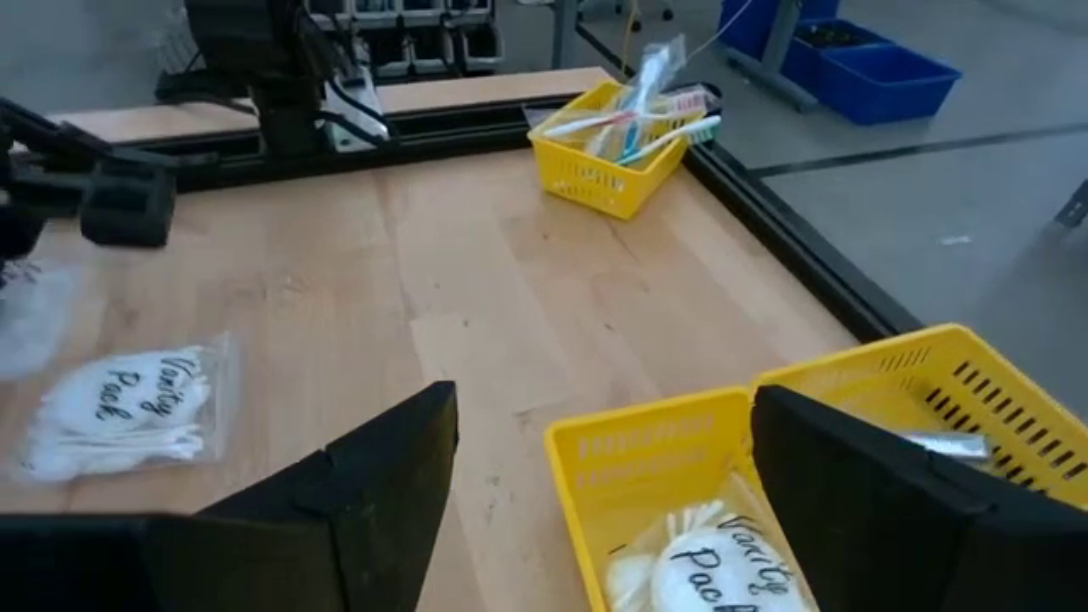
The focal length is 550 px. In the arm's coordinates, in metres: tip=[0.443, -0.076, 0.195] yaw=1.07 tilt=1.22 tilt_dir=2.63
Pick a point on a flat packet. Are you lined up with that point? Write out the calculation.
Flat packet: at (119, 408)
Where the gripper would land, going straight down: below the picture
Offset right in the picture ≈ -0.240 m
Offset up in the picture ≈ 0.118 m
Picture right, in the arm's axes = (cos(yaw), sin(yaw)) = (cos(1.07), sin(1.07)) = (0.480, 0.877)
Picture up, in the arm's axes = (-sin(yaw), cos(yaw)) = (-0.877, 0.480)
Move = offset right · picture right + offset up · picture up = -0.240 · (0.480, 0.877) + 0.118 · (-0.877, 0.480) = (-0.219, -0.154) m
New position = tip + move = (0.443, -0.076) + (-0.219, -0.154) = (0.224, -0.230) m
Distance to move = √((-0.219)² + (-0.154)²) = 0.268 m
Lined up (within 0.02 m)? 0.268 ≥ 0.02, so no
